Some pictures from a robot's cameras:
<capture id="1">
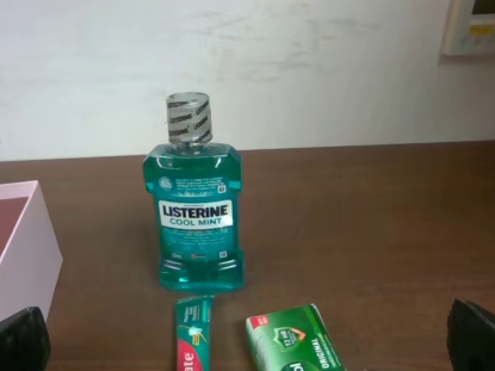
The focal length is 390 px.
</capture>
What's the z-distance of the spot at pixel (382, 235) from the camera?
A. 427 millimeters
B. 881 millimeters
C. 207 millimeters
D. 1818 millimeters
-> A
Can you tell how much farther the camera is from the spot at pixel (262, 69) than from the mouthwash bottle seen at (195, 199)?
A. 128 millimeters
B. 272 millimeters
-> B
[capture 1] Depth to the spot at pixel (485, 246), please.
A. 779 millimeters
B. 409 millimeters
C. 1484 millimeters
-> B
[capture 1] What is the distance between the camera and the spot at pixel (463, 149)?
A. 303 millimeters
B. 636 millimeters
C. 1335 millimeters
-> B
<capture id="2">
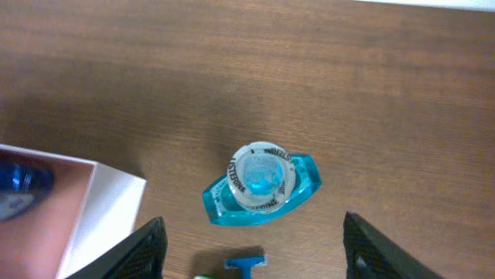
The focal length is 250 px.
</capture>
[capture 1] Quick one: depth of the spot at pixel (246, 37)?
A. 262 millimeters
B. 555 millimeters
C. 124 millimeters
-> B
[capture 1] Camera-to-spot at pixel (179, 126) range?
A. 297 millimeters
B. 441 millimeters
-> A
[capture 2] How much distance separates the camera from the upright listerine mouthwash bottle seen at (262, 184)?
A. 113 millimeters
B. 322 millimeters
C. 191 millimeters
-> A
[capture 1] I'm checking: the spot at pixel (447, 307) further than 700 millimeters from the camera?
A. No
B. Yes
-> A
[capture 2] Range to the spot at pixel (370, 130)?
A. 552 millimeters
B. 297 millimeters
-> B
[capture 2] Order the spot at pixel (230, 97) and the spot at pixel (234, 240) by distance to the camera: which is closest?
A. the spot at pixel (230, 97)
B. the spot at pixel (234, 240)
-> B
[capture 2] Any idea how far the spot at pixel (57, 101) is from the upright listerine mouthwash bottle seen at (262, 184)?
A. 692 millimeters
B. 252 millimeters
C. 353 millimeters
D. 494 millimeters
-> C
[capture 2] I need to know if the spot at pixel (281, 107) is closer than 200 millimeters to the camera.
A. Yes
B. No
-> B
